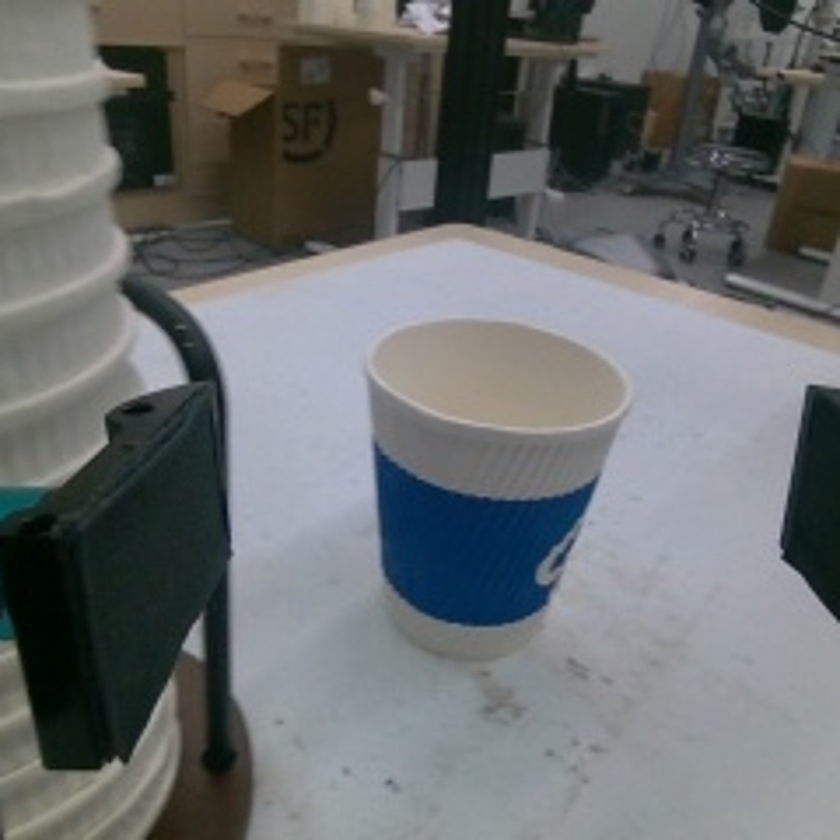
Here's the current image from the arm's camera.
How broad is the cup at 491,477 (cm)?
I'd say 6.5 cm.

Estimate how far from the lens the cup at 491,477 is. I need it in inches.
Maybe 8.0 in.

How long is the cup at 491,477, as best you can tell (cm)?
10.6 cm end to end.

